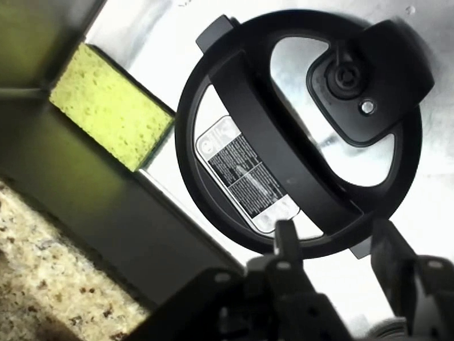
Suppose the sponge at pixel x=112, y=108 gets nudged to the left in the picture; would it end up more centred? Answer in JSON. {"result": "no"}
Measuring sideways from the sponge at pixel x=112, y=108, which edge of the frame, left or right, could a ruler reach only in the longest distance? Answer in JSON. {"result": "right"}
